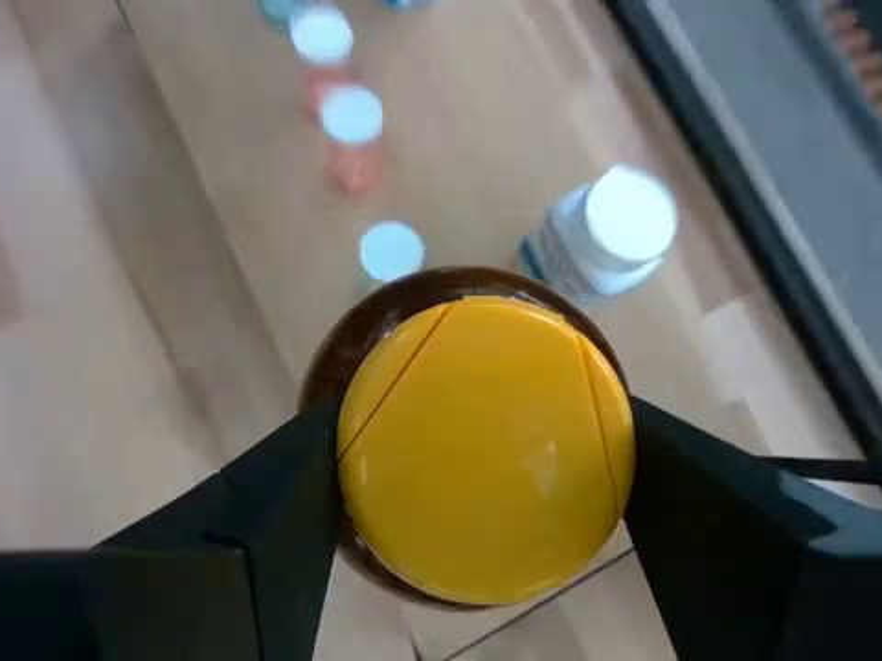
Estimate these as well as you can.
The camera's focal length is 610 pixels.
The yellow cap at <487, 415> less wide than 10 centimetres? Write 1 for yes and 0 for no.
1

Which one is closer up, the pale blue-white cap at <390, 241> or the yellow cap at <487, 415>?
the yellow cap

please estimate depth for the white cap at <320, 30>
about 26.5 centimetres

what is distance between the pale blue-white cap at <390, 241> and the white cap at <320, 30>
about 10.3 centimetres

